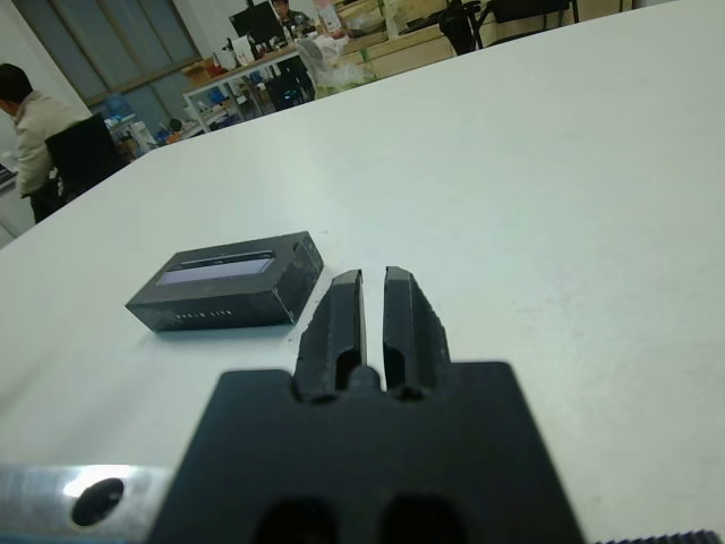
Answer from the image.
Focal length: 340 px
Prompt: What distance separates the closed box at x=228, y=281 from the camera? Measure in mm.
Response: approx. 192 millimetres

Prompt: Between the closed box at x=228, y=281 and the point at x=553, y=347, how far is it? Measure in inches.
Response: approx. 6.6 inches

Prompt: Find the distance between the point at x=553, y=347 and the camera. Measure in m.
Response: approx. 0.128 metres

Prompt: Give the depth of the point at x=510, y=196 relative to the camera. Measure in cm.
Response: approx. 21.1 centimetres

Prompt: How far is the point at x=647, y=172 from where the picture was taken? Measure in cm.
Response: approx. 18.7 centimetres

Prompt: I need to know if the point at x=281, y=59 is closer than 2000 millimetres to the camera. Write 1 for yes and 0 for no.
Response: 0

